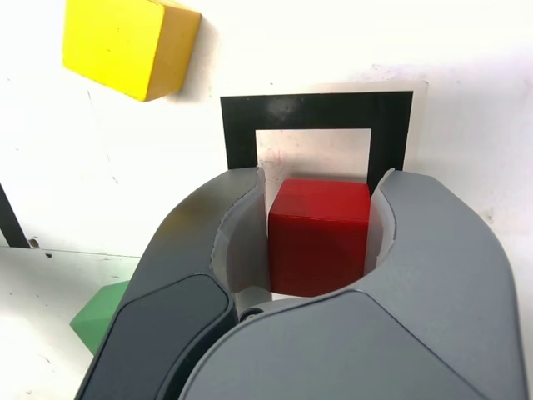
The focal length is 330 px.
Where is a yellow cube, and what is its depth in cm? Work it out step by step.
Pixel: (130, 45)
Endpoints: (63, 50), (191, 50)
Size in pixels = 191 − 63 = 128 px
Actual size ≈ 5.6 cm
Distance from the camera = focal length × actual size / size in pixels = 330 × 5.6 / 128 = 14.4 cm
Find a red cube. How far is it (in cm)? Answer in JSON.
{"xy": [317, 217], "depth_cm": 12.2}
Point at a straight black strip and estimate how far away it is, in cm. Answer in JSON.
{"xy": [19, 241], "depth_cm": 25.2}
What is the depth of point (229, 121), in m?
0.18
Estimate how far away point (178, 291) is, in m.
0.07
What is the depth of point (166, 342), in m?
0.06
